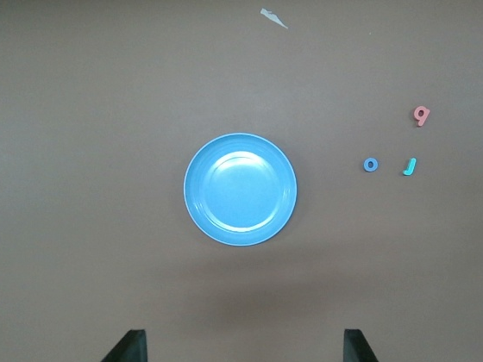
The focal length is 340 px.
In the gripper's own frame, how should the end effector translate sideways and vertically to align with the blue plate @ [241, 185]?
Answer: 0.038 m left; 0.068 m up
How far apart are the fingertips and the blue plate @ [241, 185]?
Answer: 0.449 m
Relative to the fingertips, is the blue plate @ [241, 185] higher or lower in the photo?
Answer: higher
